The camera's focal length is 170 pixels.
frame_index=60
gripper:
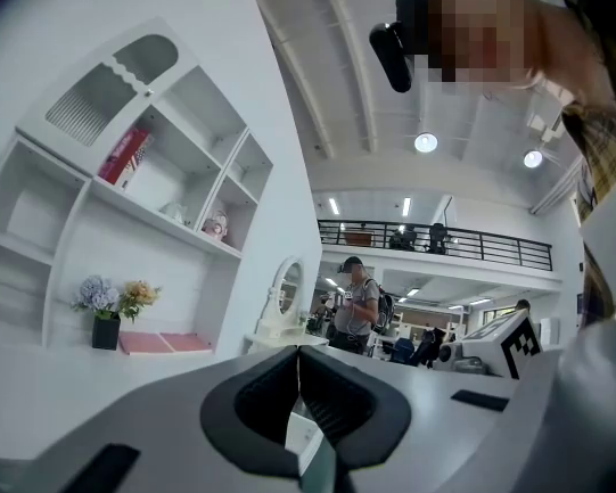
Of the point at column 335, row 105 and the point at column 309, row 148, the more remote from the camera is the point at column 309, row 148.
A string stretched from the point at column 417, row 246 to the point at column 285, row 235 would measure 13.1 ft.
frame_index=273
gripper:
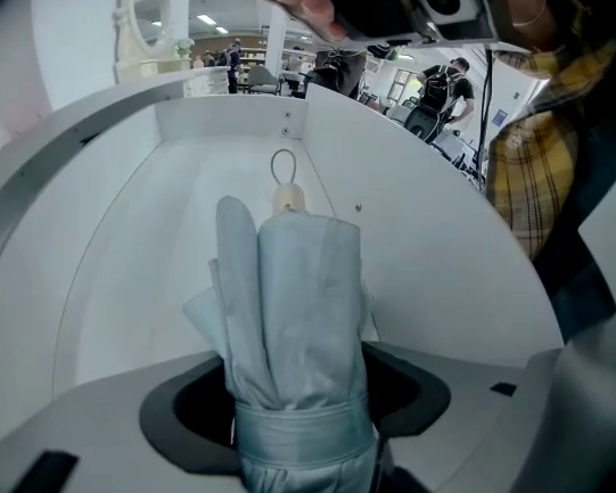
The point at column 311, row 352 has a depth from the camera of 0.2 ft.
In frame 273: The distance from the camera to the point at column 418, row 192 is 0.3 ft.
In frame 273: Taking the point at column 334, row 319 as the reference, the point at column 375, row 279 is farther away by 0.2 ft.
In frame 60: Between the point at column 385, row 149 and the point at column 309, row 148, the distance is 8.3 ft.
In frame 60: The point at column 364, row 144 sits 17.1 ft from the camera.
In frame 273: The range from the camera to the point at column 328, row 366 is 0.2 ft.
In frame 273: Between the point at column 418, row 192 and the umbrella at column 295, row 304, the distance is 0.3 ft.
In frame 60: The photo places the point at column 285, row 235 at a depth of 5.5 ft.
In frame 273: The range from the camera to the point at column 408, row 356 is 0.2 ft.
